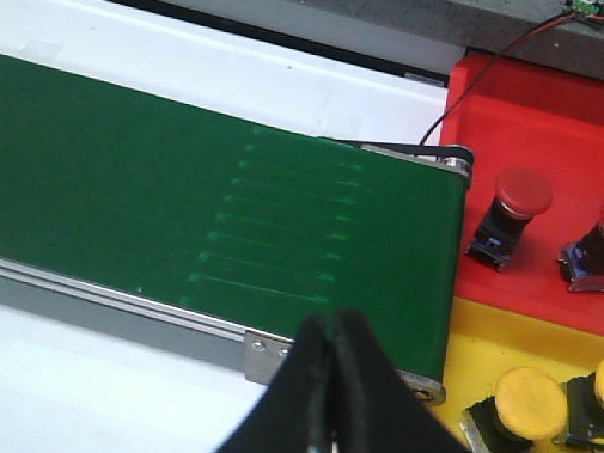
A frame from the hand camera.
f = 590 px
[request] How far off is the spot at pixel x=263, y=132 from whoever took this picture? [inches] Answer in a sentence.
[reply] The z-distance from the camera to the spot at pixel x=263, y=132 is 15.9 inches.
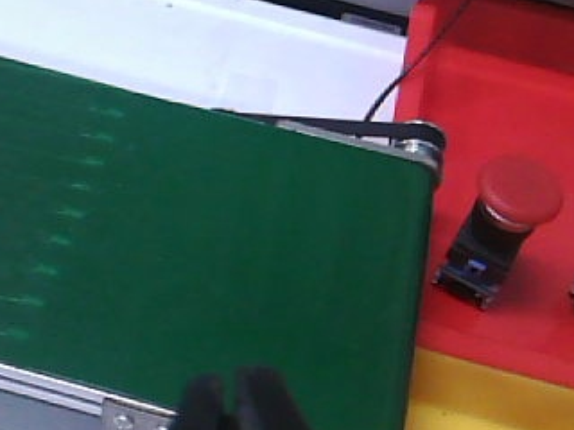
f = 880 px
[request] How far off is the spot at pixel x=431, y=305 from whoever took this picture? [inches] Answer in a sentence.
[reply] The z-distance from the camera to the spot at pixel x=431, y=305 is 17.5 inches.
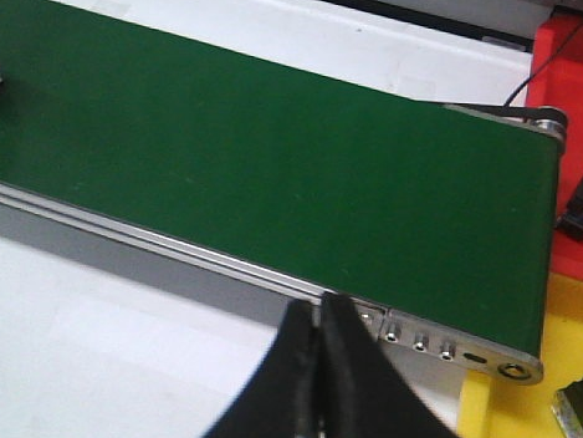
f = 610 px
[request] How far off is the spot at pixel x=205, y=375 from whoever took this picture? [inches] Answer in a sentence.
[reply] The z-distance from the camera to the spot at pixel x=205, y=375 is 14.3 inches.
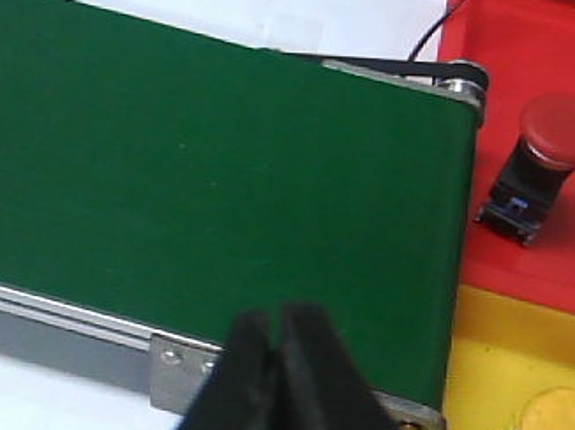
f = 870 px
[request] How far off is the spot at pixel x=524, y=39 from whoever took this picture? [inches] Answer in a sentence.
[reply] The z-distance from the camera to the spot at pixel x=524, y=39 is 20.6 inches.
